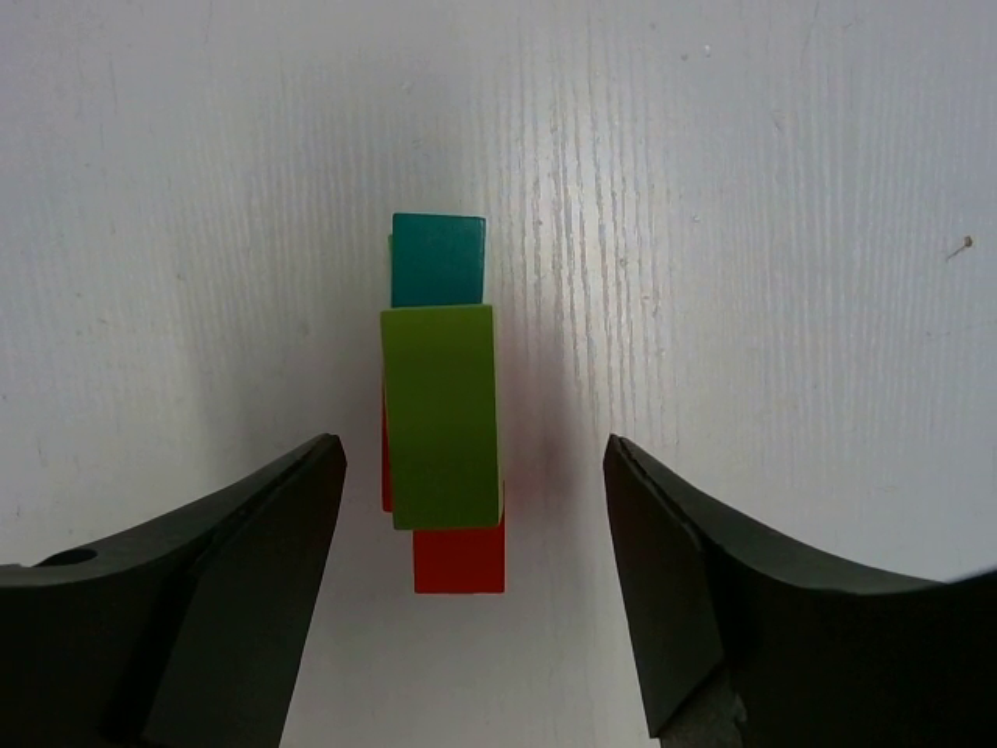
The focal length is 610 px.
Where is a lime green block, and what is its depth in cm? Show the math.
Location: (438, 346)
Edges: (436, 307), (446, 527)
Apparent size = sqrt((446 - 436)**2 + (527 - 307)**2) = 220 px
Real size ~ 4.9 cm
Depth = focal length * real size / apparent size = 610 * 4.9 / 220 = 13.6 cm
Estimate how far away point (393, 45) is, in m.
0.19
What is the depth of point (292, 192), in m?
0.20
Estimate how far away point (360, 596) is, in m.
0.22
